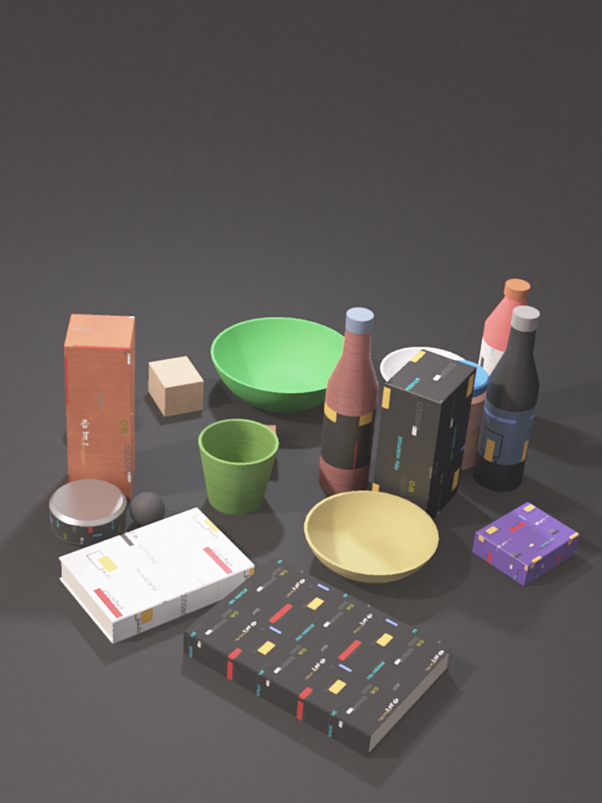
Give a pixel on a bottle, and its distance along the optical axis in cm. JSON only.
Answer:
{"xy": [509, 408], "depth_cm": 158.7}

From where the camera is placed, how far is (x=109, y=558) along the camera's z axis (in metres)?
1.45

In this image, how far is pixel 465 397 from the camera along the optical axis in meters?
1.55

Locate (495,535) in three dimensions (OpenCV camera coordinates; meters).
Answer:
(0.217, 0.150, 1.531)

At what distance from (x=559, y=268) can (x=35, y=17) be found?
1.47m

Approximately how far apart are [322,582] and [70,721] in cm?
30.4

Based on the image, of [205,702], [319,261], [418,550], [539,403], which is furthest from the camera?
[319,261]

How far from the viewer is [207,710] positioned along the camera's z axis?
1.32m

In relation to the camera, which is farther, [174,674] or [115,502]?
[115,502]

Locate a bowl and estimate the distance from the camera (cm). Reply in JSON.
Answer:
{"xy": [371, 535], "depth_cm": 155.6}

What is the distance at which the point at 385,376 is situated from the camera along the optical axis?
1.80 meters

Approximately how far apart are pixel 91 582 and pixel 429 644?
1.162 ft

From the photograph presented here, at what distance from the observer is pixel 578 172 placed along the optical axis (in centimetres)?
249.7

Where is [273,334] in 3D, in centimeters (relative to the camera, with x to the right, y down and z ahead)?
(-3.8, -9.0, 184.7)

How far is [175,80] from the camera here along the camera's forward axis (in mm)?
2764

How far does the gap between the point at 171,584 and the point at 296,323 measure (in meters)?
0.53

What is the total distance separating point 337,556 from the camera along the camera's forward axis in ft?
4.99

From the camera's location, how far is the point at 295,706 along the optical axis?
1.31 metres

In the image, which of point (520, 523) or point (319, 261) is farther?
point (319, 261)
